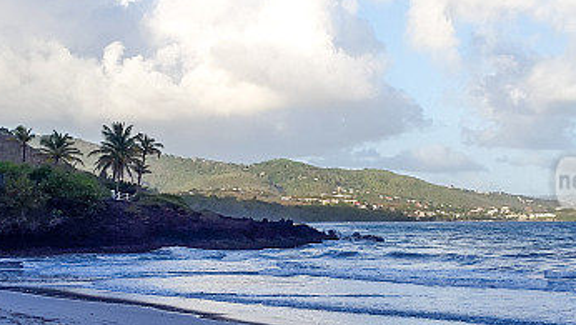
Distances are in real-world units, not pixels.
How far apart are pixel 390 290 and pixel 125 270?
1444 centimetres

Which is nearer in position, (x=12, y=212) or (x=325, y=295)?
(x=325, y=295)

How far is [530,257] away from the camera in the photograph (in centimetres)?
4993

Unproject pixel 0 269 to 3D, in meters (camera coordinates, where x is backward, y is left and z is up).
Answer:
(-34.47, 13.27, -4.94)

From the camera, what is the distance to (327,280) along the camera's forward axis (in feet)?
104

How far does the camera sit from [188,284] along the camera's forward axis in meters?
28.8

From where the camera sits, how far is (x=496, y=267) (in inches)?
1542

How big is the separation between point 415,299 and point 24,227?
33896mm

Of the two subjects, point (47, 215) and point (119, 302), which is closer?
point (119, 302)

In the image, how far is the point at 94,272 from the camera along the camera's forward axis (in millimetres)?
34178

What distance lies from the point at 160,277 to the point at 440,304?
45.5 ft

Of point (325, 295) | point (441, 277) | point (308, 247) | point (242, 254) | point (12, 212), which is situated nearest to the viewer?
point (325, 295)

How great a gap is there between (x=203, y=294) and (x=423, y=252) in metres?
35.6

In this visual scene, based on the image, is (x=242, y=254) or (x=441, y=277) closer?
(x=441, y=277)

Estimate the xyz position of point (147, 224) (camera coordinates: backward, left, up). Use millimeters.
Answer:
(-61321, 11485, -5052)

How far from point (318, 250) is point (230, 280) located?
105 ft

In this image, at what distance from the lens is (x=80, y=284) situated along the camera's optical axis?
27084 mm

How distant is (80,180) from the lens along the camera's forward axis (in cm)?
5501

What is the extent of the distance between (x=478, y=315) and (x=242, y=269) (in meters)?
22.1

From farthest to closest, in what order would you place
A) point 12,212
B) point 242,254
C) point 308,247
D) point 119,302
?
point 308,247, point 242,254, point 12,212, point 119,302

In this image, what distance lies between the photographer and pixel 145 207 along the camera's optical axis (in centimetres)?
6492

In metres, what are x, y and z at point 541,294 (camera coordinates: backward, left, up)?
(-24.89, -8.20, -4.29)

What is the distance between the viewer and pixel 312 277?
110 ft
